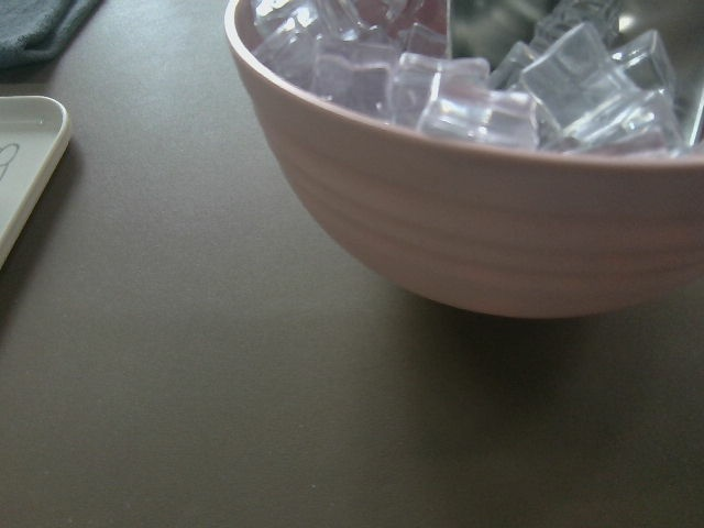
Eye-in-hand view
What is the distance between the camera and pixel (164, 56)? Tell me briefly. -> From where the picture was taken, pixel (164, 56) is about 0.343 m away.
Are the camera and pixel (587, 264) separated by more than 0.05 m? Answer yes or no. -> yes
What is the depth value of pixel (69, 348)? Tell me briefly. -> From where the picture was taken, pixel (69, 348) is about 0.227 m away.
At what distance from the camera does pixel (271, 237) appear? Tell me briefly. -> The distance between the lens and pixel (271, 237) is 0.252 m.
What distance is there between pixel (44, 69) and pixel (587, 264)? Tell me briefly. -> The real-world distance between pixel (44, 69) and pixel (587, 264) is approximately 0.372 m.
